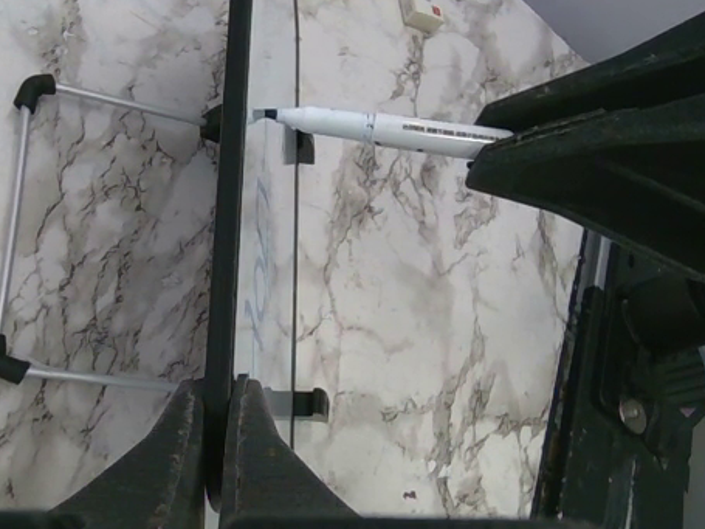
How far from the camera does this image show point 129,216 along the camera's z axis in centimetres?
34.3

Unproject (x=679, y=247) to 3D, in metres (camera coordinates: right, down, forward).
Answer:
(0.096, -0.004, 0.215)

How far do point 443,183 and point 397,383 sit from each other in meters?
0.171

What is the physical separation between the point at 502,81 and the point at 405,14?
0.113 meters

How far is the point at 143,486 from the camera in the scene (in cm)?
8.1

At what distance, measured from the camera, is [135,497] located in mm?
78

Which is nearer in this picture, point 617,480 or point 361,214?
point 361,214

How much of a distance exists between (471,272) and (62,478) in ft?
1.041

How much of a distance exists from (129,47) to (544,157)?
281 millimetres

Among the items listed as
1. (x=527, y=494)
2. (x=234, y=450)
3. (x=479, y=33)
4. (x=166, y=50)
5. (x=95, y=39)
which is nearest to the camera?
(x=234, y=450)

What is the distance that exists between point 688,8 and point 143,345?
0.644 m

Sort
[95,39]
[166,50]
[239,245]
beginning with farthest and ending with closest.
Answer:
[166,50]
[95,39]
[239,245]

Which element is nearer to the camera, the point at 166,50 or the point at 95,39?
the point at 95,39

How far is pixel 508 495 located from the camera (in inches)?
17.12

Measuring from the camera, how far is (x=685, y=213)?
8.28 inches

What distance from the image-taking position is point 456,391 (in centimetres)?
44.2

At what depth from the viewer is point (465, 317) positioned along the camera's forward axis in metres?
0.475

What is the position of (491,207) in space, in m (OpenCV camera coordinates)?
(0.105, -0.043, 0.541)

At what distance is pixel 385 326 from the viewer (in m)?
0.426

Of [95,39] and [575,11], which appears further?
[575,11]

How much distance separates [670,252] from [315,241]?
23.3 cm

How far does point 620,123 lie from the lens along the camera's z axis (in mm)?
188

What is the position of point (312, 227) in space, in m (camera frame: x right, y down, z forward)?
(-0.026, -0.023, 0.419)
